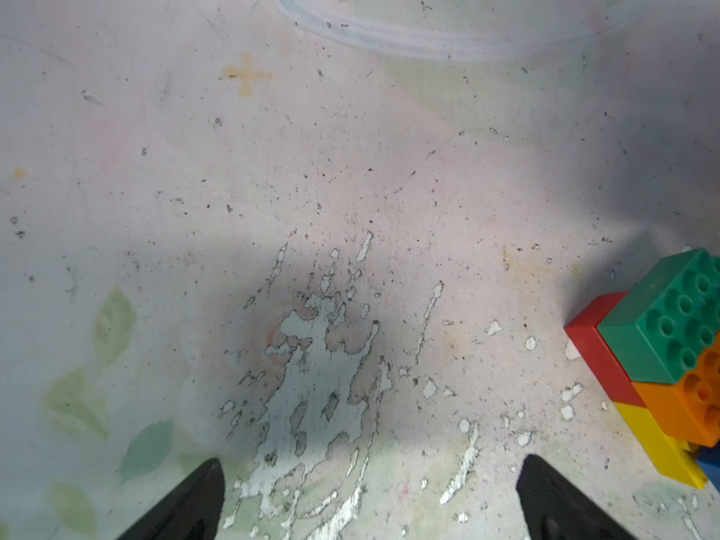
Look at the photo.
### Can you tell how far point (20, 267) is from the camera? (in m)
0.140 meters

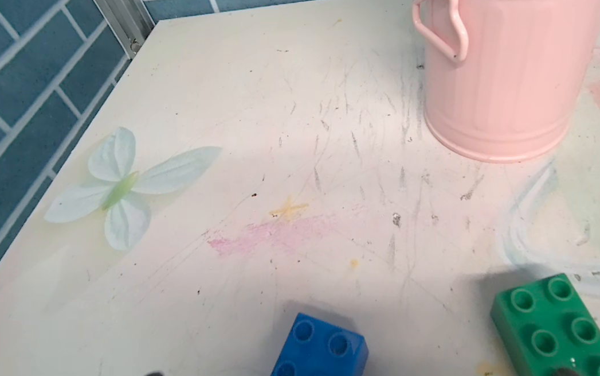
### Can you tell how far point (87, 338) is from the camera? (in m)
0.231 meters

